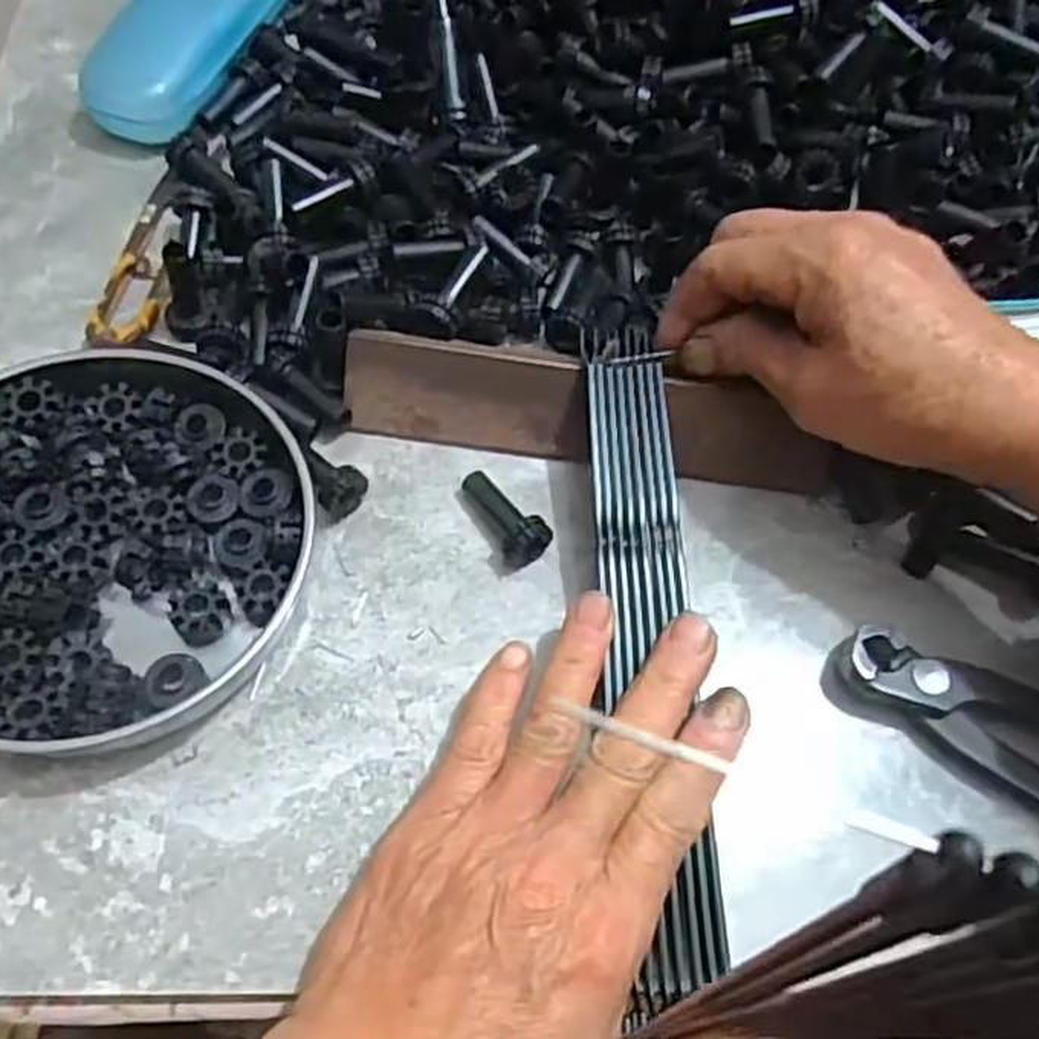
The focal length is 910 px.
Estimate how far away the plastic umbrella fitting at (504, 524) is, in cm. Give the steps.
Opposite edges: (475, 470), (533, 562)
True size ≈ 3.8 cm
Size in the image = √((533 − 475)² + (562 − 470)²) = 109 px
Distance from the camera = focal length × true size ÷ size in the image = 910 × 3.8 ÷ 109 = 31.7 cm
